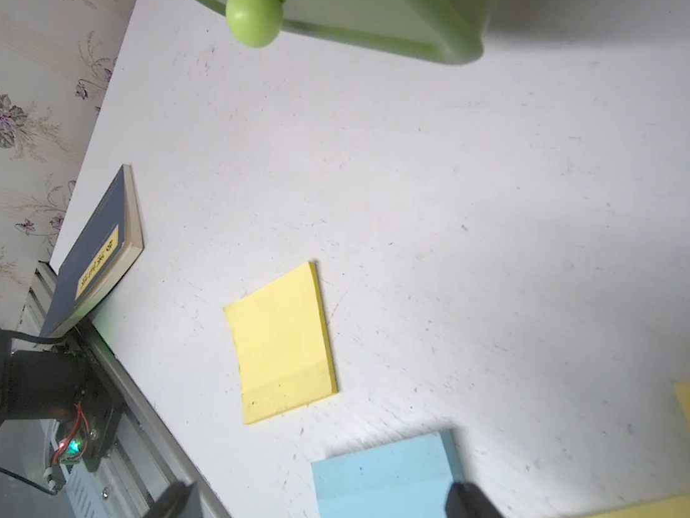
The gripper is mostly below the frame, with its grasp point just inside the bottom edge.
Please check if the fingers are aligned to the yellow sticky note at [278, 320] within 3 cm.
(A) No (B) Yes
A
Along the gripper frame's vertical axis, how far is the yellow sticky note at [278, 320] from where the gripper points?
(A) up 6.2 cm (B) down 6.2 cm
B
